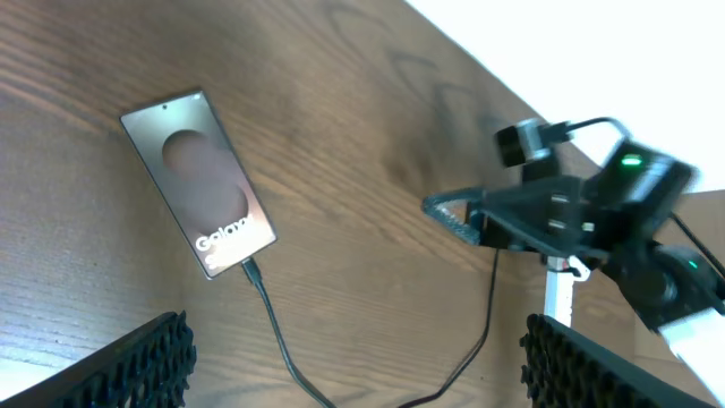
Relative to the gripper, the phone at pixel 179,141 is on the left.
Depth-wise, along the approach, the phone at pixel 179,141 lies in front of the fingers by 25.4 cm.
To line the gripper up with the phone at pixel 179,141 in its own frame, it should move 17.0 cm to the left and 2.3 cm down.
